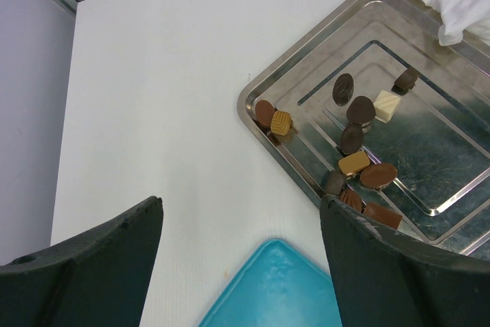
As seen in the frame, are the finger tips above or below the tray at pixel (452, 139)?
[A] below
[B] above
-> [A]
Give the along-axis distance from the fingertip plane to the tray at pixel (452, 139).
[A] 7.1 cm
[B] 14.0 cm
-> [B]
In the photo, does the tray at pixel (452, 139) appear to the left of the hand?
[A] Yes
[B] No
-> [B]
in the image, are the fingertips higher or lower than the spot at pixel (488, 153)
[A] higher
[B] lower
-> [B]
